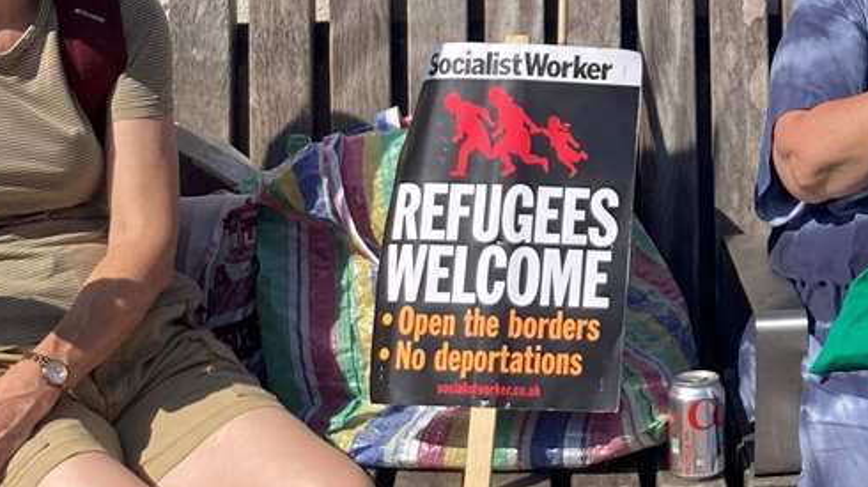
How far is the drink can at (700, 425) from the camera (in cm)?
303.5
